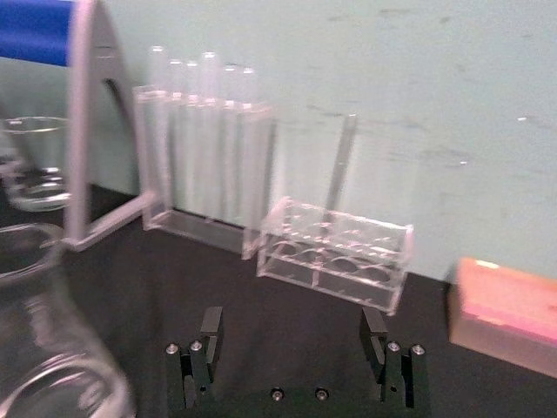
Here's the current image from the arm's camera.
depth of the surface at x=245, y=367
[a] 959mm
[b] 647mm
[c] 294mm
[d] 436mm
c
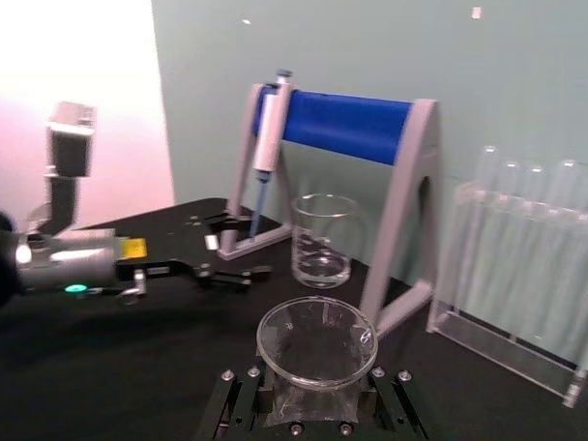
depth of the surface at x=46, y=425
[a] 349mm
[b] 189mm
a
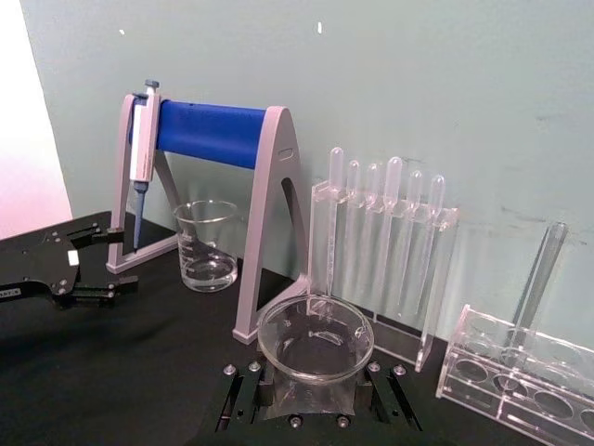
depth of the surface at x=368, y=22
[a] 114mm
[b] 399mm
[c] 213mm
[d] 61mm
b
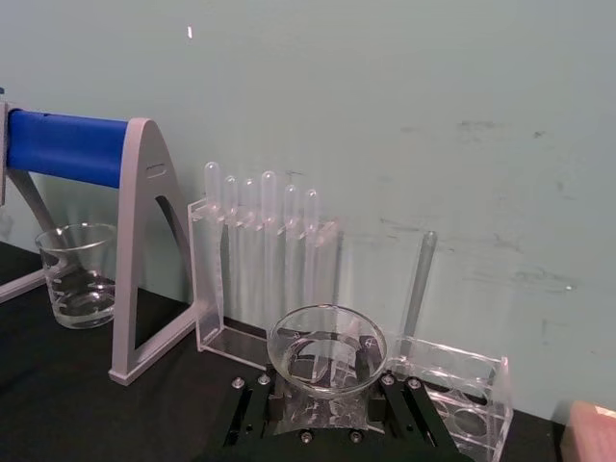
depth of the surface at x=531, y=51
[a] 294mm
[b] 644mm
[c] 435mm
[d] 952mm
a
